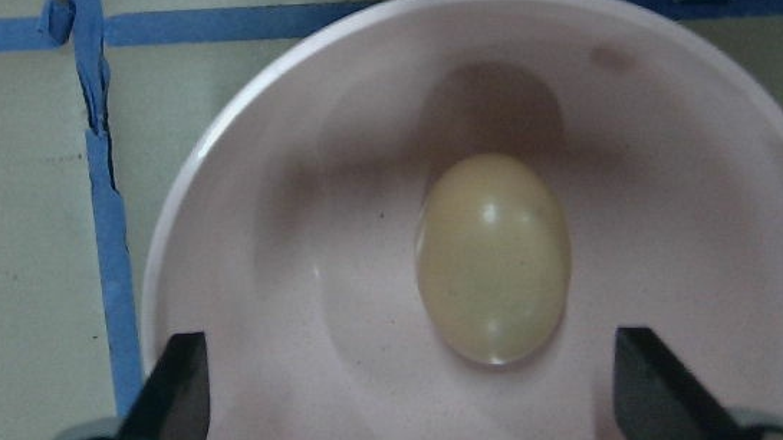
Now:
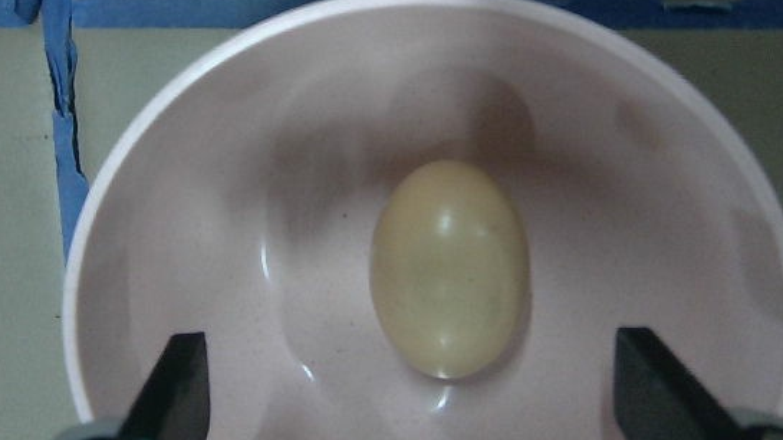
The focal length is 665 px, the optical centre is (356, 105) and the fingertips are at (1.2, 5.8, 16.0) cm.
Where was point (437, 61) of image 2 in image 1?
[473, 57]
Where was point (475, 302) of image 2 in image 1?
[521, 288]
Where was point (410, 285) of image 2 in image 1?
[456, 276]
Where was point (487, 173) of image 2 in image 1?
[524, 163]
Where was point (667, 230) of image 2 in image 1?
[705, 208]
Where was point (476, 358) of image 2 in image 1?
[523, 342]
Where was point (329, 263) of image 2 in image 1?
[369, 263]
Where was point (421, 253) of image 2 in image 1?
[466, 245]
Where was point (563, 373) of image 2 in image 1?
[604, 353]
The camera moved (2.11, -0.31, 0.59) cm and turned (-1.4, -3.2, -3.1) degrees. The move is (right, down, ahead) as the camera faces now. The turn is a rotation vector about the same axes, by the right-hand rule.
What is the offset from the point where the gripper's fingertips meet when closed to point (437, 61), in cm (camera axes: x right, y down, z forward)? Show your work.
Same point in image 1: (473, 57)
Lens distortion: small
Corrected for the turn = (473, 57) rotated by (1.4, 3.2, 3.1) degrees = (515, 47)
Shift in x = 515 - 437 = 78 px
Pixels from centre = 515 - 356 = 159 px
Depth = (focal length × move right - pixels from centre × move ahead) / shift = (665 × 2.11 - 159 × 0.59) / 78 = (1403.15 - 93.81) / 78 = 1309.34 / 78 = 16.8 cm
Right of the camera = (x - centre x) × depth / focal length = (437 - 356) × 16.8 / 665 = 2.0 cm
Down from the camera = (y - centre y) × depth / focal length = (61 - 105) × 16.8 / 665 = -1.1 cm
From the fingertips = (right, down, depth) - fingertips = (2.0, -1.1, 16.8) - (1.2, 5.8, 16.0) = (0.8, -6.9, 0.8) cm
Would closing now pinch that exact spot? no
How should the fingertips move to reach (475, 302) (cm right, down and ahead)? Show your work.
Same point in image 1: (521, 288)
Lens distortion: small
Corrected for the turn = (521, 288) rotated by (1.4, 3.2, 3.1) degrees = (550, 283)
Shift in x = 550 - 475 = 75 px
Pixels from centre = 550 - 356 = 194 px
Depth = (focal length × move right - pixels from centre × move ahead) / shift = (665 × 2.11 - 194 × 0.59) / 75 = (1403.15 - 114.46) / 75 = 1288.69 / 75 = 17.2 cm
Right of the camera = (x - centre x) × depth / focal length = (475 - 356) × 17.2 / 665 = 3.1 cm
Down from the camera = (y - centre y) × depth / focal length = (302 - 105) × 17.2 / 665 = 5.1 cm
From the fingertips = (right, down, depth) - fingertips = (3.1, 5.1, 17.2) - (1.2, 5.8, 16.0) = (1.9, -0.7, 1.2) cm
Would closing now pinch that exact spot? maybe
